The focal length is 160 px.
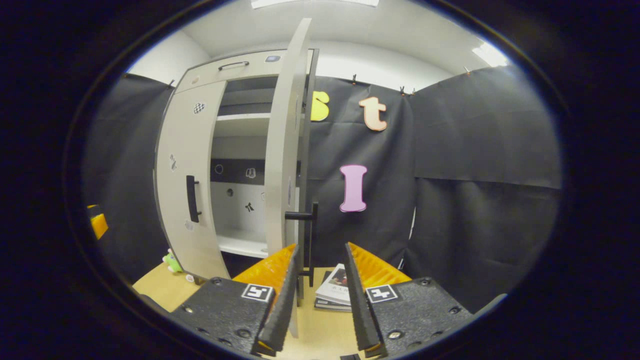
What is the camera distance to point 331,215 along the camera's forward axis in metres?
0.945

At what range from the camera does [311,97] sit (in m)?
0.352

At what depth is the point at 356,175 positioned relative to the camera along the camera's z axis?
3.032ft

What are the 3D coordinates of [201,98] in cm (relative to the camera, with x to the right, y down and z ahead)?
(-37.1, -29.8, 31.9)

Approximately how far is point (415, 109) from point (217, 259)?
1414 millimetres

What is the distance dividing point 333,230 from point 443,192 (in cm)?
71.2

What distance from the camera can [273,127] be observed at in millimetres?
126

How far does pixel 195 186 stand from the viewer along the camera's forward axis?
1.146 ft

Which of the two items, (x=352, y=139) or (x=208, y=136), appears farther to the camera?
(x=352, y=139)

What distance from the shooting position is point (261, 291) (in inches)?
2.39

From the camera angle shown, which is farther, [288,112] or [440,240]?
[440,240]

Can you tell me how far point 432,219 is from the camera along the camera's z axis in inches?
31.07

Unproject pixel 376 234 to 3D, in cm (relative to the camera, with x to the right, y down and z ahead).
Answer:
(36.5, 38.0, 97.8)

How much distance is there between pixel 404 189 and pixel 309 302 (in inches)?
36.02

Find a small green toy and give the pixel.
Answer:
(172, 262)

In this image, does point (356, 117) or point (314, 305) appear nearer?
point (314, 305)

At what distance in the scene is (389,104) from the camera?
90.9 centimetres

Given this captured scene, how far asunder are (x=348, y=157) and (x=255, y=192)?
1.854 feet
